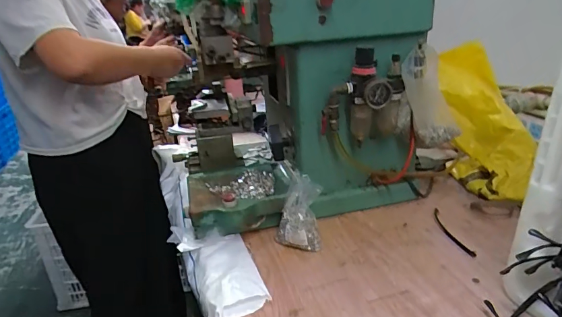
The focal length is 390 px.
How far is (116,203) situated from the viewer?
1027mm

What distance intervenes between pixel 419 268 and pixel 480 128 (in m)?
0.369

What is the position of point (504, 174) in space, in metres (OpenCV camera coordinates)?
(0.419, 0.030, 0.726)

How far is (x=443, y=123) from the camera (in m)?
0.629

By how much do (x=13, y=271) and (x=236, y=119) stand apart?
1.701 meters

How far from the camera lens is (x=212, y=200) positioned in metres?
0.682

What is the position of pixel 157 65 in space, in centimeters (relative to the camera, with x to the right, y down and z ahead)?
(-27.4, -20.7, 85.9)

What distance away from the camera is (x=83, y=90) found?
0.854 meters

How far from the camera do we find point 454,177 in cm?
80.7

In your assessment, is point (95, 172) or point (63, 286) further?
point (63, 286)

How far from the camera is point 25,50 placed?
74.2 centimetres

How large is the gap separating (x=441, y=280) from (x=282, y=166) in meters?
0.343

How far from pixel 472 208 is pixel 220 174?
47.2cm

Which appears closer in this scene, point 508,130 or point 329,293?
point 329,293

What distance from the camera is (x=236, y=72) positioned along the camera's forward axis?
0.753 m

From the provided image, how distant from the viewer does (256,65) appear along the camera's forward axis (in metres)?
0.803

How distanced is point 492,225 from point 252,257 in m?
0.405

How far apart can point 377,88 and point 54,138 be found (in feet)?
2.381

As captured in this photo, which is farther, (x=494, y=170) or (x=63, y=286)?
(x=63, y=286)

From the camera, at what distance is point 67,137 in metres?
0.879

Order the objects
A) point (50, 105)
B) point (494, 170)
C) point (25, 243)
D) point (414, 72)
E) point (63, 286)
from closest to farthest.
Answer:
point (414, 72) → point (494, 170) → point (50, 105) → point (63, 286) → point (25, 243)

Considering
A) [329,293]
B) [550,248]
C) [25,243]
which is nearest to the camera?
[550,248]

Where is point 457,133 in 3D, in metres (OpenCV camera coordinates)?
(0.295, -0.042, 0.647)
